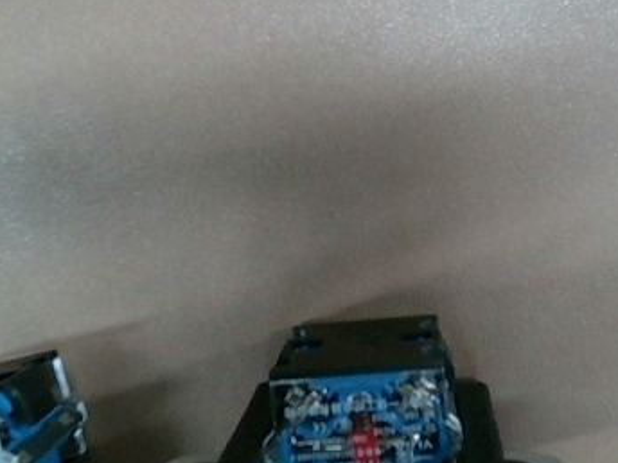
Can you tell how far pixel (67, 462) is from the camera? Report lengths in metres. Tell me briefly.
From the lens, pixel (67, 462) is about 0.17 m away.

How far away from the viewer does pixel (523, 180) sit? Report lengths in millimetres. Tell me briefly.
From where the picture was taken, pixel (523, 180) is about 148 mm away.

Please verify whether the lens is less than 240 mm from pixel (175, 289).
yes

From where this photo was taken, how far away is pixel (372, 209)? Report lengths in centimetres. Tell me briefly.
The camera sees pixel (372, 209) at a depth of 15 cm.

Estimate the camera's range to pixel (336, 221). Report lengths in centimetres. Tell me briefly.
In camera coordinates, pixel (336, 221) has a depth of 16 cm.

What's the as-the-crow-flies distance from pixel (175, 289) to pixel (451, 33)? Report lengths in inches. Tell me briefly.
In the real scene, pixel (175, 289) and pixel (451, 33) are separated by 3 in, point to point.

